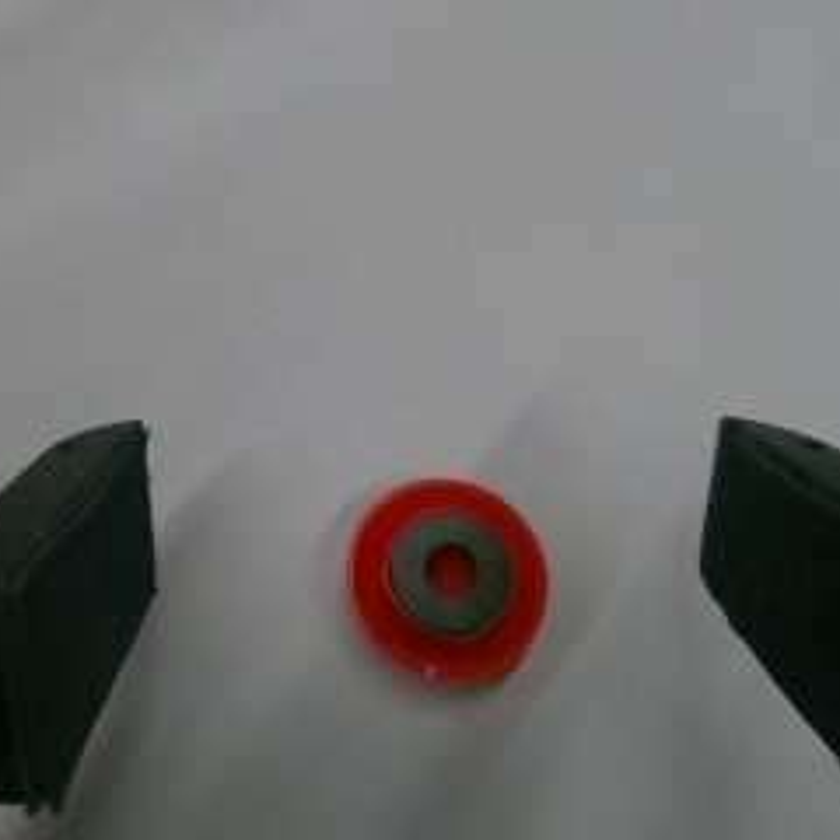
- Ignore everything else; how wide is the red disc, in mm? Leave out the unit.
= 29
- From where this photo was taken, how far away is the red disc, in mm? Leave out the unit.
= 105
